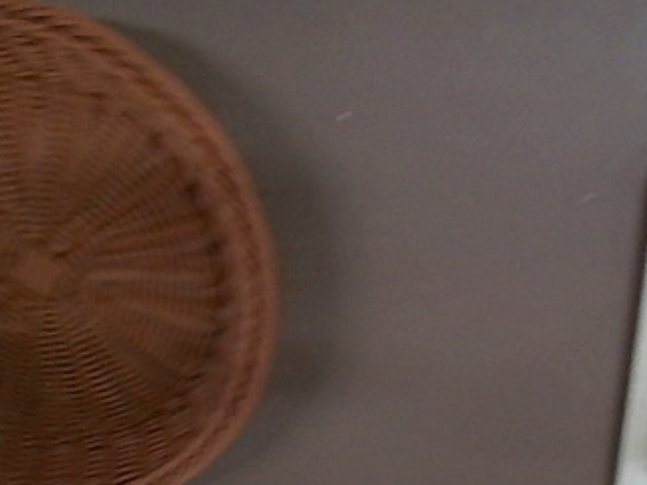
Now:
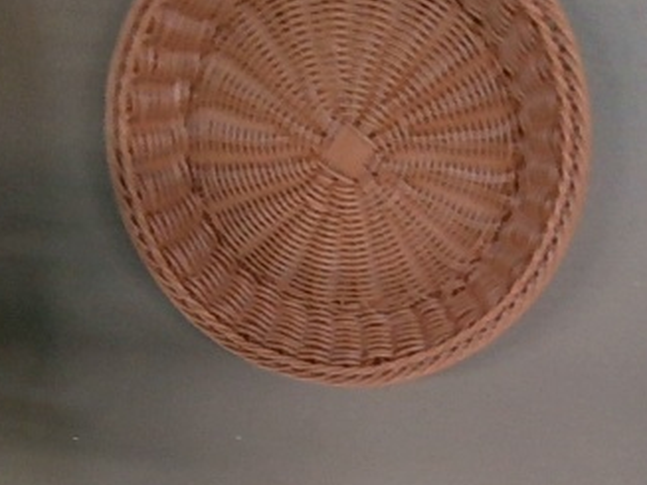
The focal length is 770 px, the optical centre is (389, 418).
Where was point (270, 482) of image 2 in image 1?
out of view
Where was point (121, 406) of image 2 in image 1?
out of view
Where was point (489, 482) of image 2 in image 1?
out of view
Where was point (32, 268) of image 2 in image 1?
out of view
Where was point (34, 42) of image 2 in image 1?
out of view
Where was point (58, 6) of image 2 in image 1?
out of view
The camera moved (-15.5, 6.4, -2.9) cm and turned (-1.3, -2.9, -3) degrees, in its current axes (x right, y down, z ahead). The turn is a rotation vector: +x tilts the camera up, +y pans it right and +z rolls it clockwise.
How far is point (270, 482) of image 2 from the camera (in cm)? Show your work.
Match in image 1: out of view, so can't triangulate
Depth ≈ 62.2 cm
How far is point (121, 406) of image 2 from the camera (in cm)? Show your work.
Match in image 1: out of view, so can't triangulate
Depth ≈ 60.3 cm
